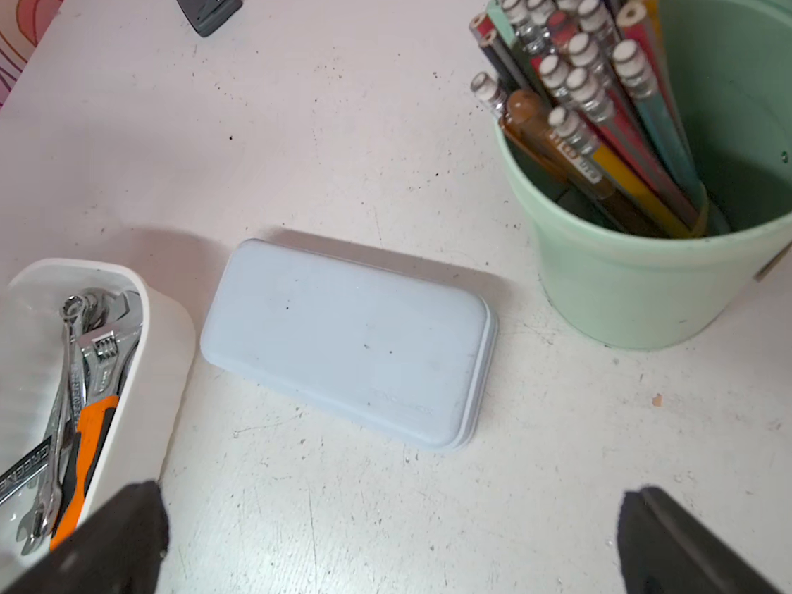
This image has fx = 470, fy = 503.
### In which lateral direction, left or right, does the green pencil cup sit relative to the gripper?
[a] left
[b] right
[b]

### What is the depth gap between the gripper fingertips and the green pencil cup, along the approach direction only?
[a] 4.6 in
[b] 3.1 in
[a]

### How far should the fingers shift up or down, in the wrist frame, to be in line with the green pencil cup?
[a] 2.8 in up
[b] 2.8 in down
[a]

